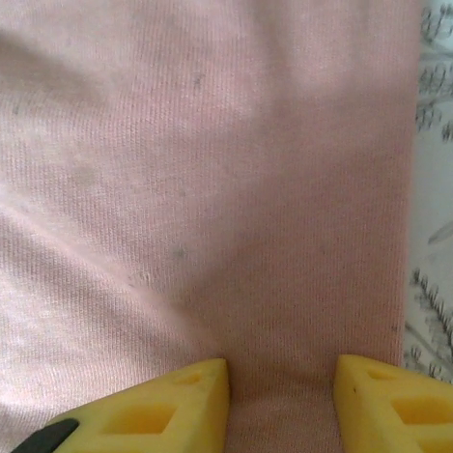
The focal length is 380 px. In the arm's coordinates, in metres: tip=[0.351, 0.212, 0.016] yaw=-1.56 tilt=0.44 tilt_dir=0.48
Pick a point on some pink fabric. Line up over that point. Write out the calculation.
Pink fabric: pixel (187, 166)
Spot straight below the gripper: (286, 372)
Gap right in the picture: about -0.023 m
Gap up in the picture: about 0.052 m
Picture right, in the arm's axes = (cos(yaw), sin(yaw)) = (cos(-1.56), sin(-1.56)) = (0.011, -1.000)
Picture up, in the arm's axes = (-sin(yaw), cos(yaw)) = (1.000, 0.011)
Move = gap right * picture right + gap up * picture up = -0.023 * (0.011, -1.000) + 0.052 * (1.000, 0.011) = (0.052, 0.024) m
Target = tip + move = (0.351, 0.212) + (0.052, 0.024) = (0.403, 0.236) m
Distance to move = sqrt(0.052^2 + 0.024^2) = 0.057 m
Lined up before moving (within 0.02 m)? 0.057 >= 0.02, so no
